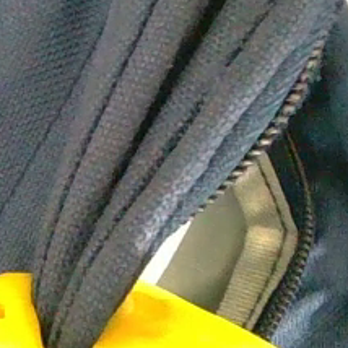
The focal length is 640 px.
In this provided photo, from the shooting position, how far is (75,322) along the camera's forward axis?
0.075 metres

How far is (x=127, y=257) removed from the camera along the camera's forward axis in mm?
73

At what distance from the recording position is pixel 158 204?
7.5 centimetres

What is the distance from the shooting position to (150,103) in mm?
79

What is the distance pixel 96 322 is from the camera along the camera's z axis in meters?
0.075

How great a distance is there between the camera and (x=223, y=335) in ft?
0.258

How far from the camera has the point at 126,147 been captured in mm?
78
